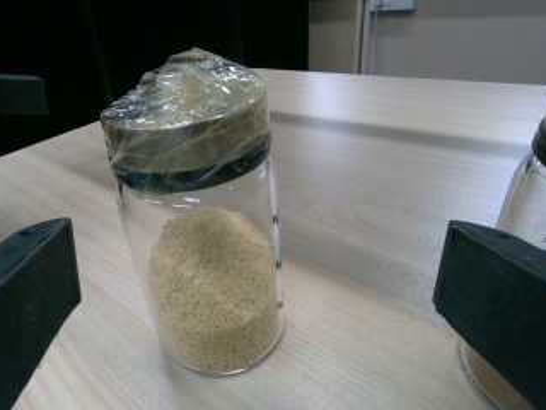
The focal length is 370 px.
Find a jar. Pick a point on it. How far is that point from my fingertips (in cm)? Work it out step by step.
Where the fingertips would meet: pixel (248, 226), depth ≈ 11.2 cm
Jar: pixel (186, 127), depth ≈ 10.2 cm
Ahead = object depth − fingertip depth = 10.2 − 11.2 = -1.0 cm
Right of the fingertips ≈ -1.8 cm
Down from the fingertips ≈ -2.8 cm
Distance = √(ahead² + right² + down²) = √((-1.0)² + (-1.8)² + (-2.8)²) = 3.5 cm
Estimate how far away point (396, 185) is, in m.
0.268
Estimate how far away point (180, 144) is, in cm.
10.3
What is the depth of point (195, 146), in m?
0.104
